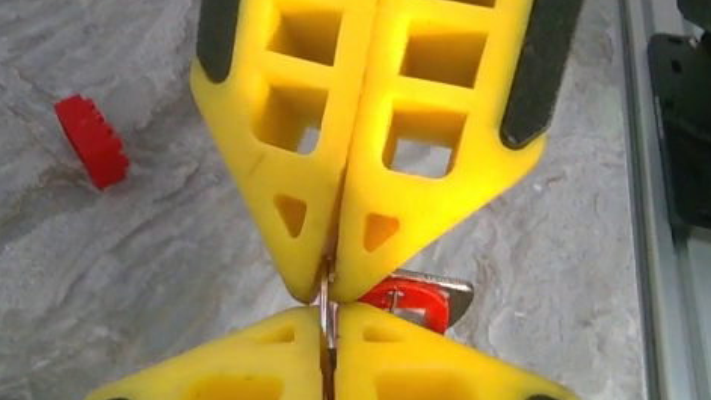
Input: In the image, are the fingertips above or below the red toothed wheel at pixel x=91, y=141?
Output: Below.
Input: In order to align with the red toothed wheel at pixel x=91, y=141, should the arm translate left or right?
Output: Left.
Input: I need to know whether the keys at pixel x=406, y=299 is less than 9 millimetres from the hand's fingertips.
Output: No.
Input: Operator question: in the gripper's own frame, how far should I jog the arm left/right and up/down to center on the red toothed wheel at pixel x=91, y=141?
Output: 146 millimetres left, 103 millimetres down.
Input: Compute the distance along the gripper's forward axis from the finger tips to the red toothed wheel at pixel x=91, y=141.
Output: 259 millimetres.
